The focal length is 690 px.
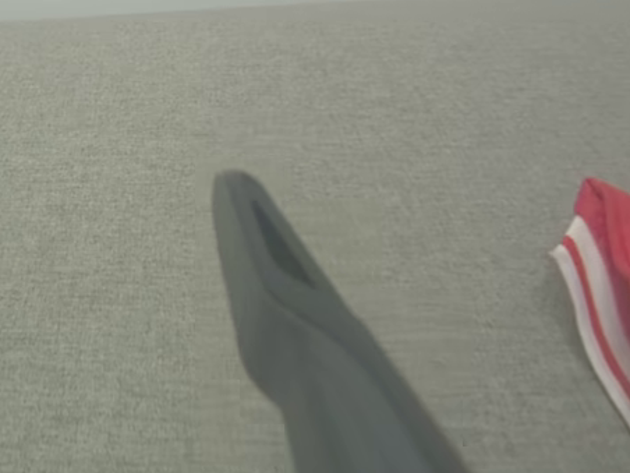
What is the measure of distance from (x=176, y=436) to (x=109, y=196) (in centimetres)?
11.1

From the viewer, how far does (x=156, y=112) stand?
1.072 ft

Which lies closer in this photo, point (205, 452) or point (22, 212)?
point (205, 452)

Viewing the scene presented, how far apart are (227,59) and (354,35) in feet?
0.256

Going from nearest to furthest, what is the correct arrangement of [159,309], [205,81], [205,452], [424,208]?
[205,452] < [159,309] < [424,208] < [205,81]

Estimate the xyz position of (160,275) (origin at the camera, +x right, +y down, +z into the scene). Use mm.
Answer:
(-54, 15, 245)

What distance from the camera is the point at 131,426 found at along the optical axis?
20.4 centimetres

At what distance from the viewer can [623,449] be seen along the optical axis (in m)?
0.221

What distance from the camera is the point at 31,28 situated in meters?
0.425

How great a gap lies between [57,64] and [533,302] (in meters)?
0.269

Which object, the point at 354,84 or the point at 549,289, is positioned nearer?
the point at 549,289

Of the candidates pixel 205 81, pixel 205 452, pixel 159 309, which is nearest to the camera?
pixel 205 452

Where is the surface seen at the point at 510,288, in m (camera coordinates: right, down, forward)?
(0.062, 0.016, 0.258)

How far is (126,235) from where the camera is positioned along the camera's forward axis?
25.8cm

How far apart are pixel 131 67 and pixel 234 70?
59 mm

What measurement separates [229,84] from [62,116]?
89 millimetres

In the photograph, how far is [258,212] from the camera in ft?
0.318

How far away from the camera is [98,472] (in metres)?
0.194

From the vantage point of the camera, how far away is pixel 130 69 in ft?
1.208

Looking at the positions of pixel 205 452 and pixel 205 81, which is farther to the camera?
pixel 205 81

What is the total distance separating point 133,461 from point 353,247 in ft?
0.365

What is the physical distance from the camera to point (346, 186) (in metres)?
0.290

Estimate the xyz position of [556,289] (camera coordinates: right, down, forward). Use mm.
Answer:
(77, 16, 260)
